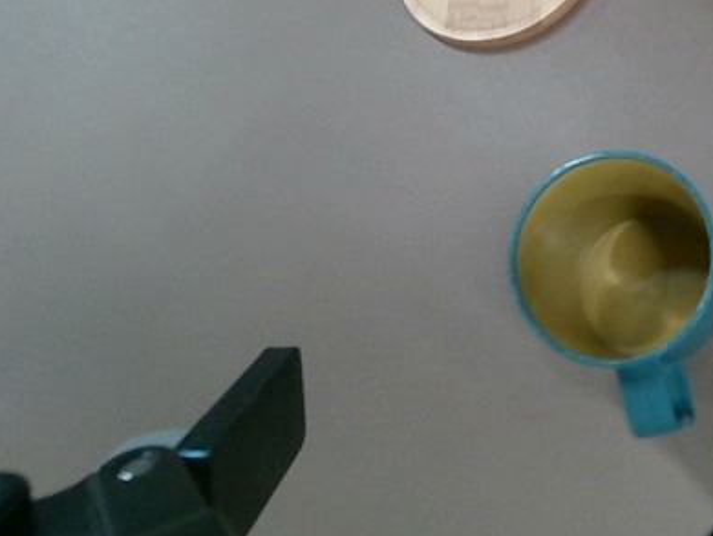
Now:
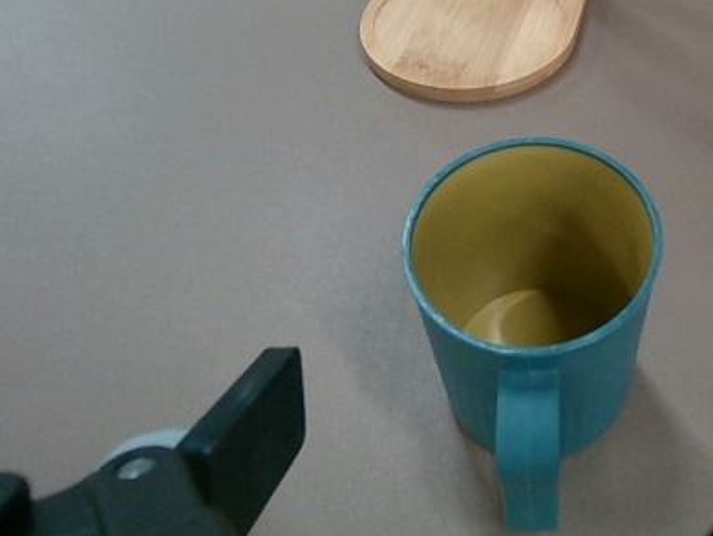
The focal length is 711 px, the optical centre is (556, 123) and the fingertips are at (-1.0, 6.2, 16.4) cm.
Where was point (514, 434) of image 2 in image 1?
[636, 412]
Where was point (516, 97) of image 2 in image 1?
[562, 21]
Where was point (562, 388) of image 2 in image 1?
[667, 368]
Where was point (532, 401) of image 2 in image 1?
[645, 387]
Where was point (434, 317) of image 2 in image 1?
[552, 347]
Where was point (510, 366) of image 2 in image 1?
[621, 369]
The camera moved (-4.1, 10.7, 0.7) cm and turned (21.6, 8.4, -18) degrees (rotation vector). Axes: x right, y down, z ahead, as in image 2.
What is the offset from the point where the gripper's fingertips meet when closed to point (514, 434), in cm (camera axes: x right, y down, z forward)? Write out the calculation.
Same point in image 1: (636, 412)
Lens distortion: small
Corrected for the turn = (636, 412) rotated by (-21.6, -8.4, 18) degrees = (369, 797)
Shift in y = 797 − 434 = 363 px
Pixels from centre = 797 − 123 = 674 px
Depth = (focal length × move down − pixels from centre × move ahead) / shift = (711 × 10.7 − 674 × 0.7) / 363 = (7607.7 − 471.8) / 363 = 7135.9 / 363 = 19.7 cm
Right of the camera = (x − centre x) × depth / focal length = (514 − 556) × 19.7 / 711 = -1.2 cm
Down from the camera = (y − centre y) × depth / focal length = (434 − 123) × 19.7 / 711 = 8.6 cm
Offset = (right, down, depth) − fingertips = (-1.2, 8.6, 19.7) − (-1.0, 6.2, 16.4) = (-0.2, 2.4, 3.3) cm
Is that point where the fingertips would close? no
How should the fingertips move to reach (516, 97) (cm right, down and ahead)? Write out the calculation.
Same point in image 1: (562, 21)
Lens distortion: small
Corrected for the turn = (562, 21) rotated by (-21.6, -8.4, 18) degrees = (446, 279)
Shift in y = 279 − 97 = 182 px
Pixels from centre = 279 − 123 = 156 px
Depth = (focal length × move down − pixels from centre × move ahead) / shift = (711 × 10.7 − 156 × 0.7) / 182 = (7607.7 − 109.2) / 182 = 7498.5 / 182 = 41.2 cm
Right of the camera = (x − centre x) × depth / focal length = (516 − 556) × 41.2 / 711 = -2.3 cm
Down from the camera = (y − centre y) × depth / focal length = (97 − 123) × 41.2 / 711 = -1.5 cm
Offset = (right, down, depth) − fingertips = (-2.3, -1.5, 41.2) − (-1.0, 6.2, 16.4) = (-1.3, -7.7, 24.8) cm
Is that point where the fingertips would close? no
